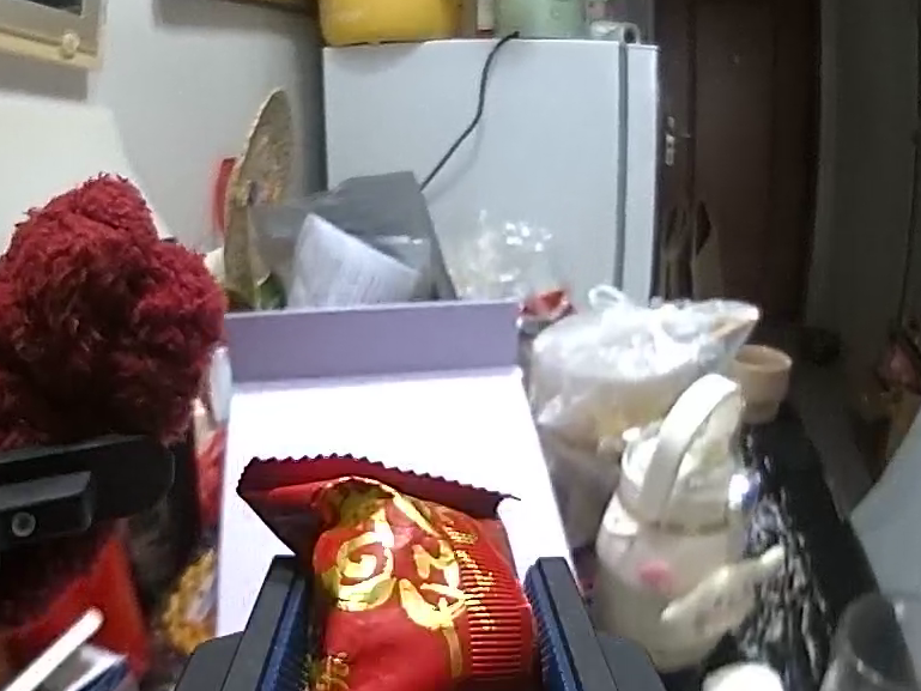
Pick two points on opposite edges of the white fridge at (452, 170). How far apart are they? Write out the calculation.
True size: about 49.9 cm
Opposite edges: (327, 170), (656, 170)
Size in the image = 656 - 327 = 329 px
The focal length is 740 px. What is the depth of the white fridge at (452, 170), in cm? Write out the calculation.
Depth = focal length * true size / size in the image = 740 * 49.9 / 329 = 112.2 cm
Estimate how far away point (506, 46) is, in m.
0.987
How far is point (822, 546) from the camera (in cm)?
57.2
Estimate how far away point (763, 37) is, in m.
3.165
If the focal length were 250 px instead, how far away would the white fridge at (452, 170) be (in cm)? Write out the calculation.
Depth = focal length * true size / size in the image = 250 * 49.9 / 329 = 37.9 cm
